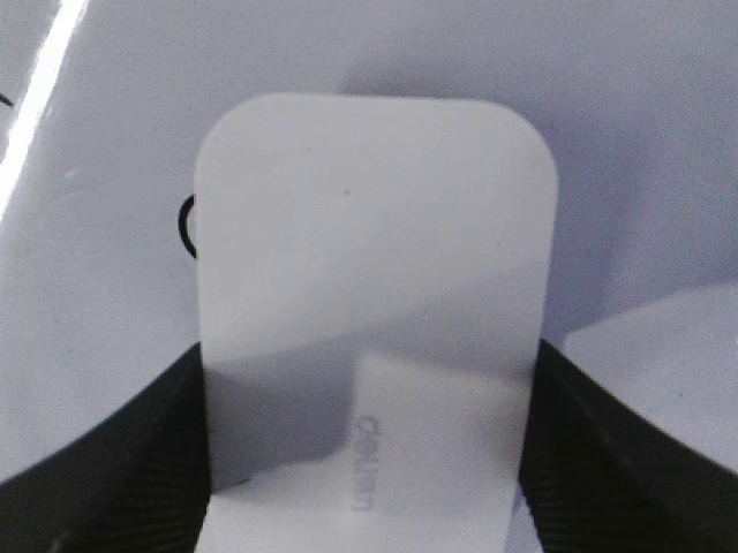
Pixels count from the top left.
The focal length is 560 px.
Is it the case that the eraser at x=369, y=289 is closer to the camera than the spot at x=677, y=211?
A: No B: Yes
B
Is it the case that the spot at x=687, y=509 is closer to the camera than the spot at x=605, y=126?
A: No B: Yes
B
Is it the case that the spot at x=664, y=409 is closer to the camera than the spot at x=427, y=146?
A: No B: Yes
A
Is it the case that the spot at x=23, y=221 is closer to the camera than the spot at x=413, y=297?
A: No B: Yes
A
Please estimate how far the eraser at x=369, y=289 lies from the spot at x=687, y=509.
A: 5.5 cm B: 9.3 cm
A
